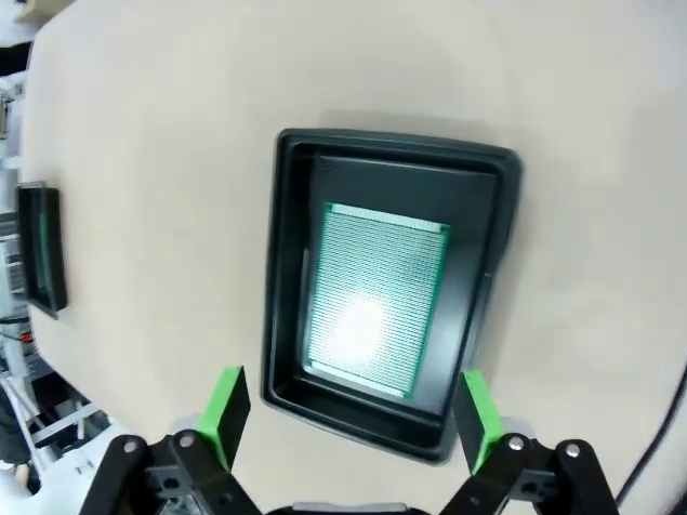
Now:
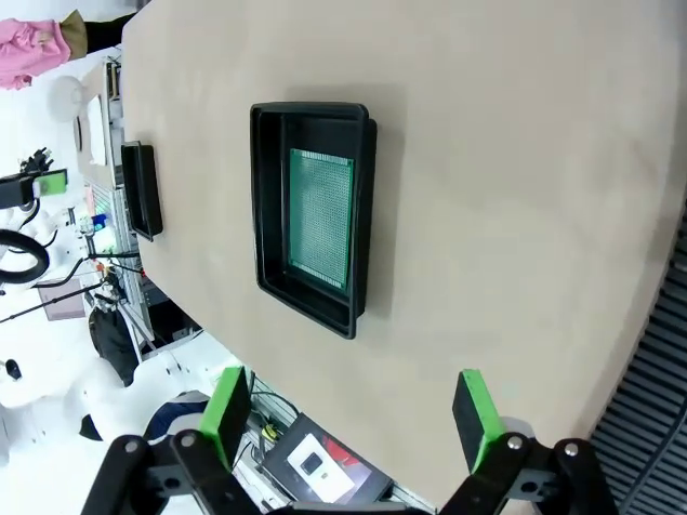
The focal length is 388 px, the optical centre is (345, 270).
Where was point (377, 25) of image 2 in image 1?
[500, 49]
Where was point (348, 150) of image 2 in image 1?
[440, 211]
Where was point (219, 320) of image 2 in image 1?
[159, 427]
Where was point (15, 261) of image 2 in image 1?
out of view
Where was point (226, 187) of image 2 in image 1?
[186, 253]
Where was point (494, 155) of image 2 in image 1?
[648, 229]
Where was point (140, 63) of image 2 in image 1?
[54, 78]
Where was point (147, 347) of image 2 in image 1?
[35, 426]
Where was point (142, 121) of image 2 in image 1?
[49, 156]
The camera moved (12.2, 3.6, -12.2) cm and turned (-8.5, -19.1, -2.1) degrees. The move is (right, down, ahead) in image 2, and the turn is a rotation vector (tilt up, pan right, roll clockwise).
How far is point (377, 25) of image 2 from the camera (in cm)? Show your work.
In image 1: (500, 49)
Lens distortion: too large to triangulate
Estimated depth ≈ 24.6 cm
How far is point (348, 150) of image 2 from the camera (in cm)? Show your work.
In image 1: (440, 211)
Lens distortion: small
Corrected for the turn = (440, 211) rotated by (8.5, 19.1, 2.1) degrees = (607, 142)
Shift in x = 607 − 348 = 259 px
Pixels from centre = 607 − 345 = 262 px
Depth = (focal length × move right − pixels from centre × move ahead) ÷ shift = (388 × 12.2 − 262 × (-12.2)) ÷ 259 = (4733.6 − (-3196.4)) ÷ 259 = 7930 ÷ 259 = 30.6 cm
